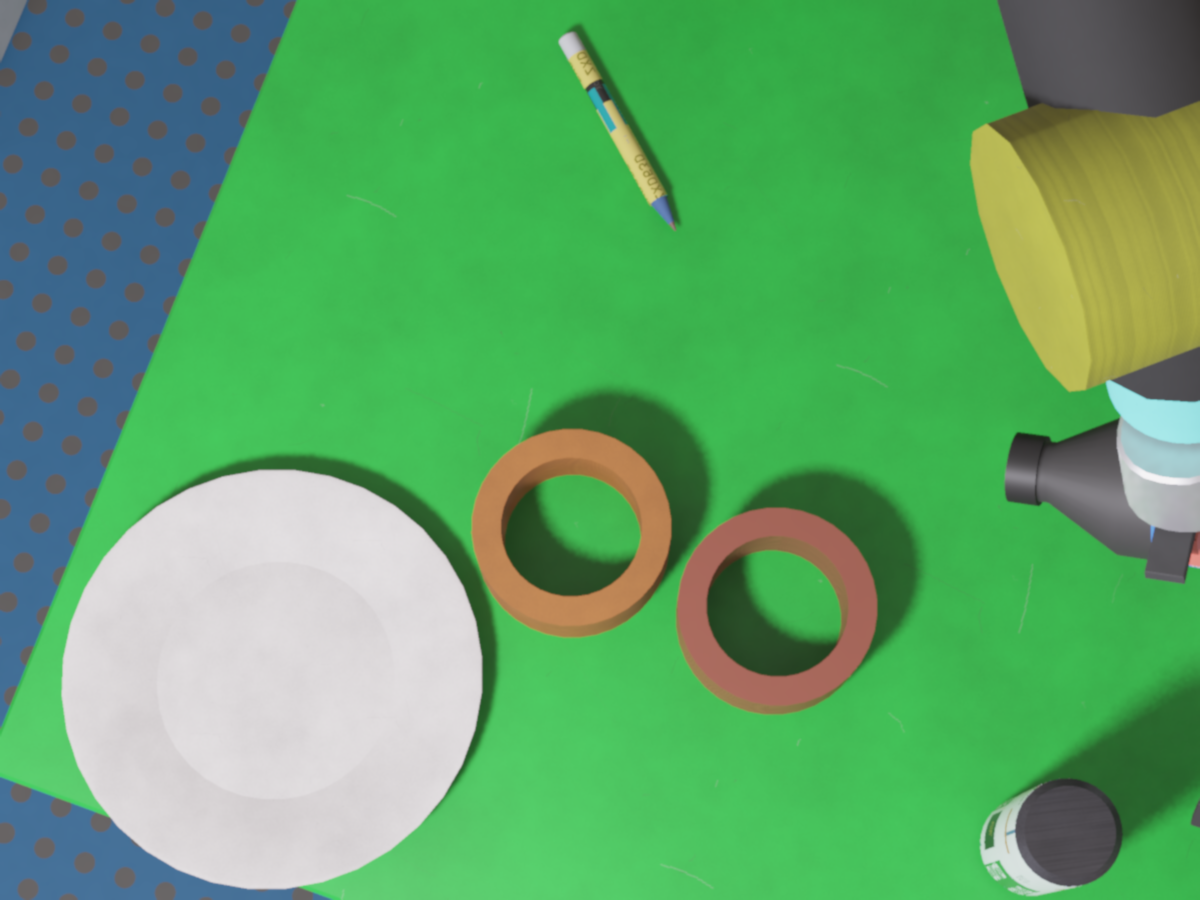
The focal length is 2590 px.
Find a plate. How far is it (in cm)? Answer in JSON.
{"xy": [271, 679], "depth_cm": 141.8}
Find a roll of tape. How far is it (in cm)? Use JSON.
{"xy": [804, 544], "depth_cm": 139.5}
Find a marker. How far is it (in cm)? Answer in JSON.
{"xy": [616, 125], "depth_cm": 147.3}
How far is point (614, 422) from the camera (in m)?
1.450
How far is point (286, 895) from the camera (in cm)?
226.8
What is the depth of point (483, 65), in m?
1.493
